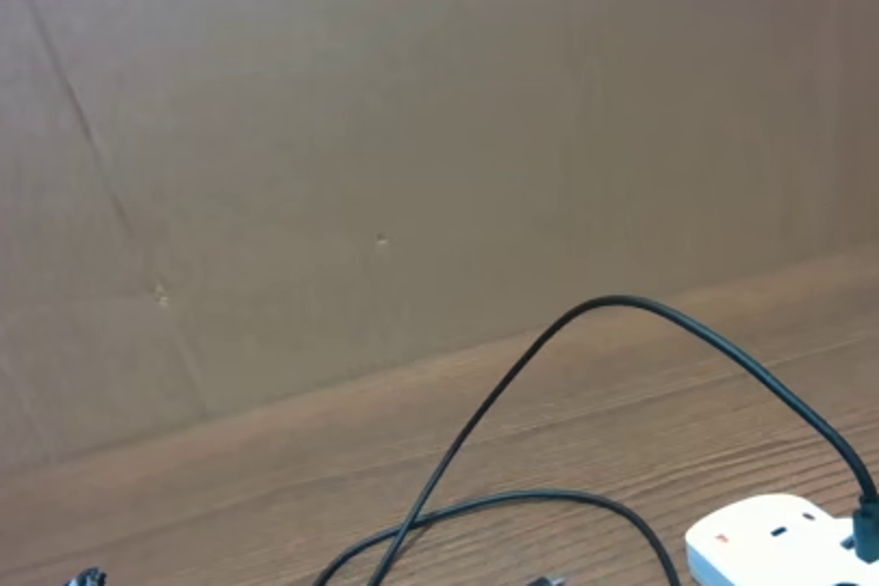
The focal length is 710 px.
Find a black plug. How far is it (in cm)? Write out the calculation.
Pixel: (871, 519)
Opposite edges: (874, 498), (874, 561)
Size in pixels = 561 − 498 = 63 px
Real size ≈ 2.4 cm
Distance from the camera = focal length × real size / size in pixels = 710 × 2.4 / 63 = 27.0 cm
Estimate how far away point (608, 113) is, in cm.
57.7
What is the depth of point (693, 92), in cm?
57.9
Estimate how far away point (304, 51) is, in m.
0.531
